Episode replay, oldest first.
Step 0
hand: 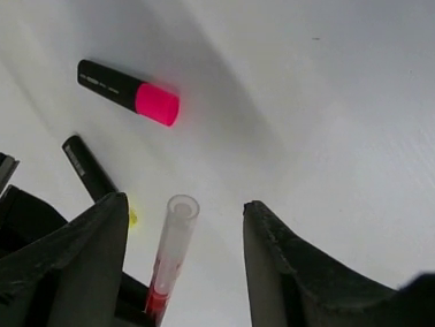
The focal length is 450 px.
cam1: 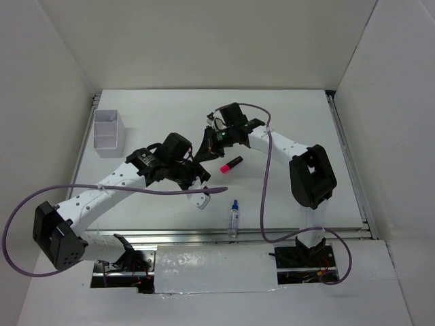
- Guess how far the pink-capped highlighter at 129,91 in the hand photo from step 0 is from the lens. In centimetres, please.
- Around 35.9 centimetres
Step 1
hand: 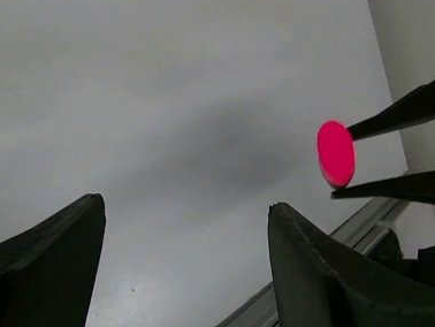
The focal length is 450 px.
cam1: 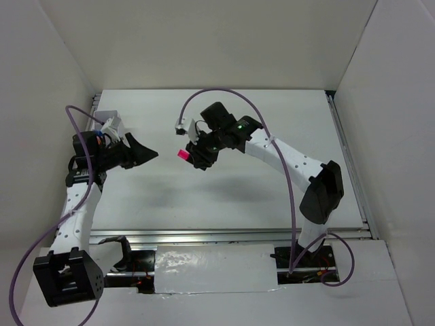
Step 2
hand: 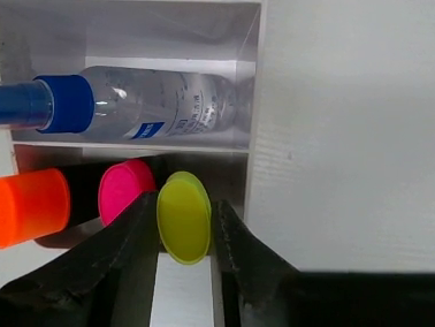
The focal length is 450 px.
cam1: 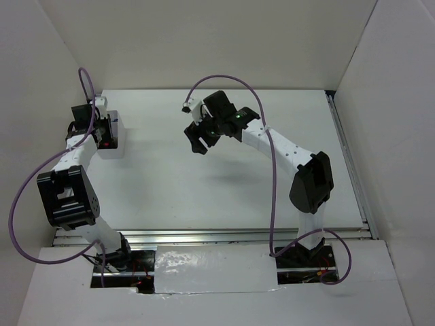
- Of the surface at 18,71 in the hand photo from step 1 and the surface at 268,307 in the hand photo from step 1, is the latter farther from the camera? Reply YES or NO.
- YES
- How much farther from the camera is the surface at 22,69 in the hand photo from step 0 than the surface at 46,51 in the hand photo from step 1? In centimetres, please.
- 9.7 centimetres
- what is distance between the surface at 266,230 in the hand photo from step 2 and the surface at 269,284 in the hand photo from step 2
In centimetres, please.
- Around 19.0 centimetres
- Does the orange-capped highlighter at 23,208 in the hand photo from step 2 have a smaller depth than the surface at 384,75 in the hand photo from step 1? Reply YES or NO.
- YES
